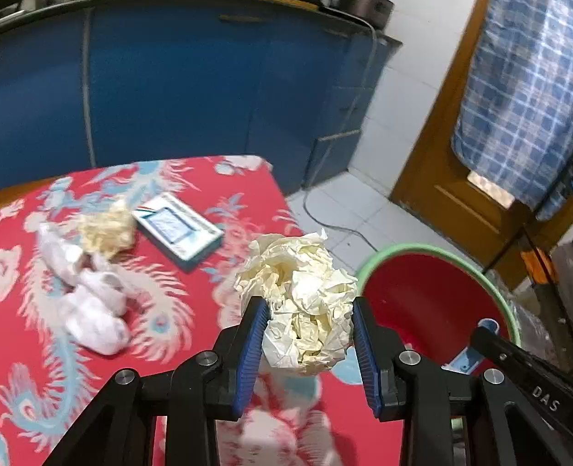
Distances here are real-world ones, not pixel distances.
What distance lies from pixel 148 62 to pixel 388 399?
0.639m

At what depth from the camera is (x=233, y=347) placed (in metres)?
0.082

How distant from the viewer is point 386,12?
856 millimetres

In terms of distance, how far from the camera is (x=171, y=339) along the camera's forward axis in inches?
7.79

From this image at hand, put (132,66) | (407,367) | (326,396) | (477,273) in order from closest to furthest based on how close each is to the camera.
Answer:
(407,367)
(326,396)
(477,273)
(132,66)

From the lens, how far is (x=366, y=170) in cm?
148.3

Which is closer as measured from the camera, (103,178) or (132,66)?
(103,178)

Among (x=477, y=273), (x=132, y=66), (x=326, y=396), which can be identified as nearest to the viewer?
(x=326, y=396)

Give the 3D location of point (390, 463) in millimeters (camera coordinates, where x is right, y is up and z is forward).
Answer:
(73, -174, 149)

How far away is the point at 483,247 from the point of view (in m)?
1.178

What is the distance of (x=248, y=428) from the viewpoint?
162mm

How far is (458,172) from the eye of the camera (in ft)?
3.719

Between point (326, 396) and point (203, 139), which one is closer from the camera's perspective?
point (326, 396)

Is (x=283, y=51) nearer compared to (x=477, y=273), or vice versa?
(x=477, y=273)

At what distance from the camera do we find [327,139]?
1.180m

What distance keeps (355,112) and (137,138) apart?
0.999 metres

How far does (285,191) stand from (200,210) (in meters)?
0.922

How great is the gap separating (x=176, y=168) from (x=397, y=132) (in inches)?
48.19

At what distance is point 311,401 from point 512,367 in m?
0.143

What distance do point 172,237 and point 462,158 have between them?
4.070 feet

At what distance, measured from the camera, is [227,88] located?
657 mm

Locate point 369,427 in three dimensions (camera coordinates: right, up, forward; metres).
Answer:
(0.059, -0.148, 0.172)

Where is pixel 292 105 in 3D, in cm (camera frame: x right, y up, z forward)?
(1.4, 42.8, 88.7)
